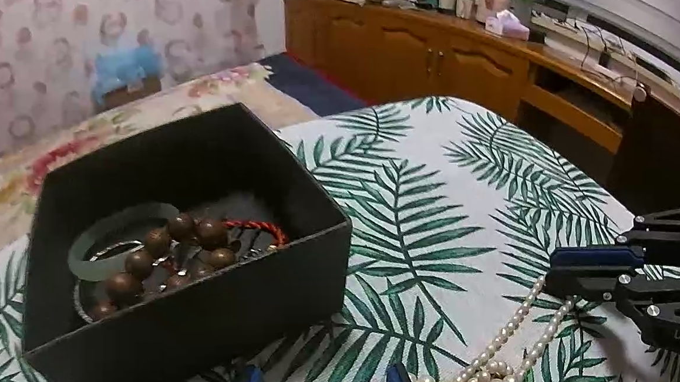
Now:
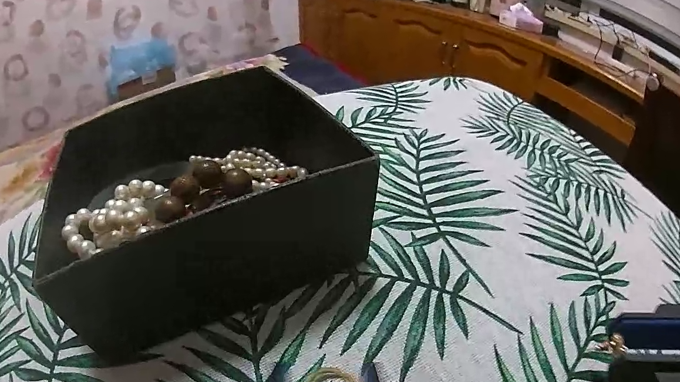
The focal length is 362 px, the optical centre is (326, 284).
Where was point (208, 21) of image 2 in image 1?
[193, 28]
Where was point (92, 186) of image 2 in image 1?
[71, 233]
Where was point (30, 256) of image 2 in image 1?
[16, 296]
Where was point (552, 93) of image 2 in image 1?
[538, 101]
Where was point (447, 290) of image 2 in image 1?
[421, 340]
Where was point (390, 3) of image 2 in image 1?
[376, 10]
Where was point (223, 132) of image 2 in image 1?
[203, 172]
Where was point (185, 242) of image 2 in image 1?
[162, 316]
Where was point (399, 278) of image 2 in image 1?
[373, 329]
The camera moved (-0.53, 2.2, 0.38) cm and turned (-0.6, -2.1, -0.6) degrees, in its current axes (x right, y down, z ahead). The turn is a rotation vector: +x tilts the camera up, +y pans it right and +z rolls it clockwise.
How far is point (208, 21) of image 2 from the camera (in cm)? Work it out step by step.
In image 1: (193, 28)
Lens distortion: too large to triangulate
Depth by eye ≈ 148.6 cm
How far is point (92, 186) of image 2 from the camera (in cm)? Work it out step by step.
In image 1: (71, 233)
Lens distortion: too large to triangulate
Depth by eye ≈ 17.5 cm
